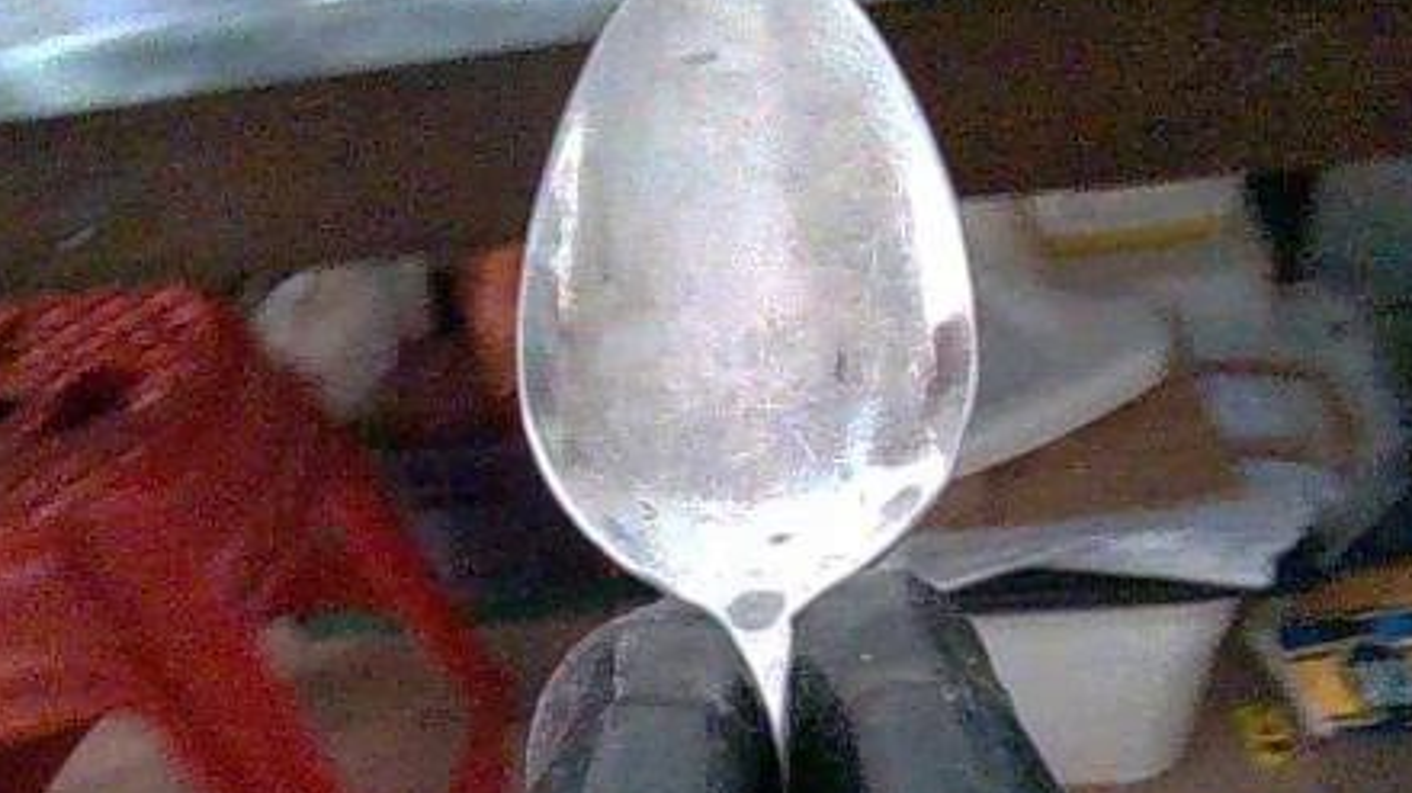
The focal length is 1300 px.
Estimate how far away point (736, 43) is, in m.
0.12
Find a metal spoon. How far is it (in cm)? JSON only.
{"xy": [742, 290], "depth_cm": 11.6}
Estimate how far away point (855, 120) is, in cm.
11.6
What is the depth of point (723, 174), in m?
0.12
